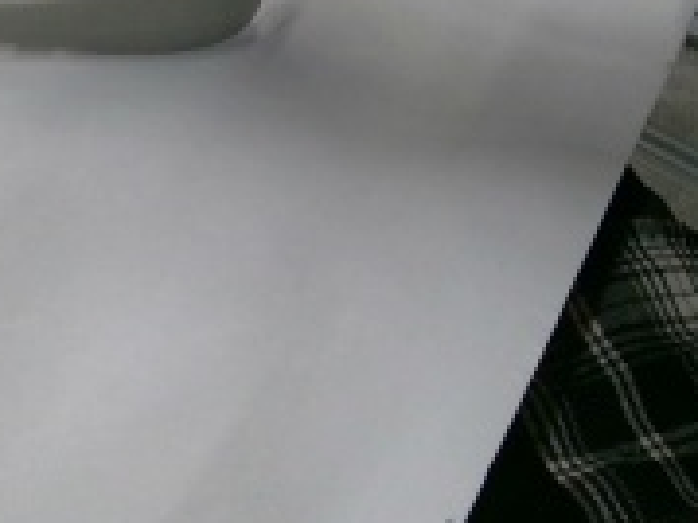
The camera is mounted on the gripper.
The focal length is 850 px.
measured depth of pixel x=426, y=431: 20.0 centimeters.
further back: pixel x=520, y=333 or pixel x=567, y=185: Pixel x=567, y=185.
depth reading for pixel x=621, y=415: 29.6 centimeters.
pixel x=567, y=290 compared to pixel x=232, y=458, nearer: Pixel x=232, y=458.
